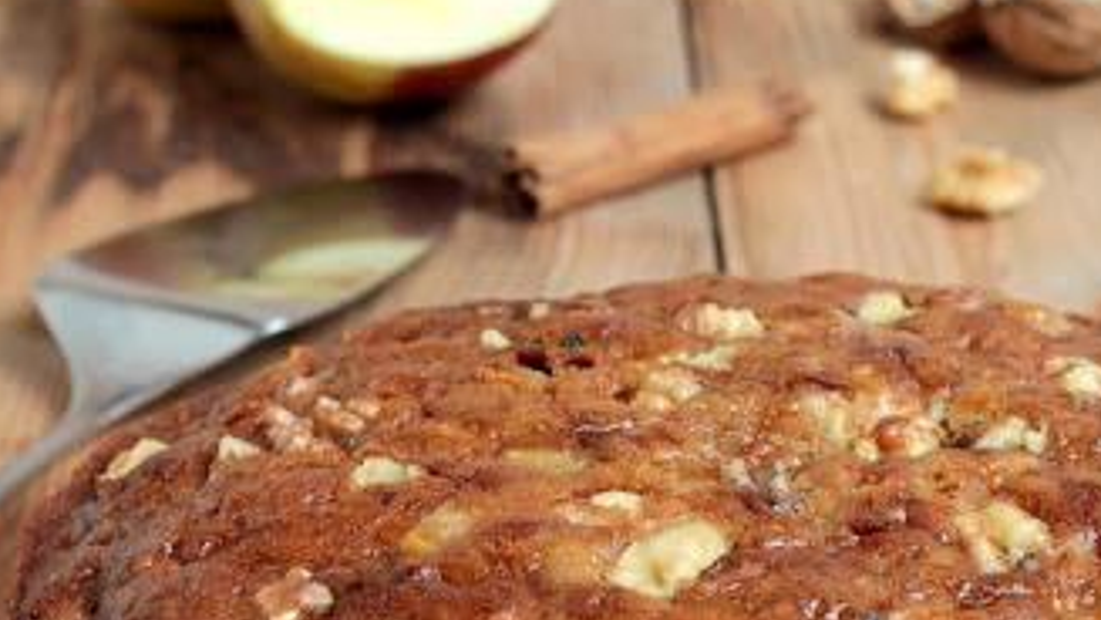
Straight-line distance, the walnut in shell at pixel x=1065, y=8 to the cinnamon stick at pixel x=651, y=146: 10.2 centimeters.
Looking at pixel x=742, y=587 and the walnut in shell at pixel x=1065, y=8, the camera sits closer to pixel x=742, y=587.
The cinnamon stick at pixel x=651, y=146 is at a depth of 83.2 centimeters.
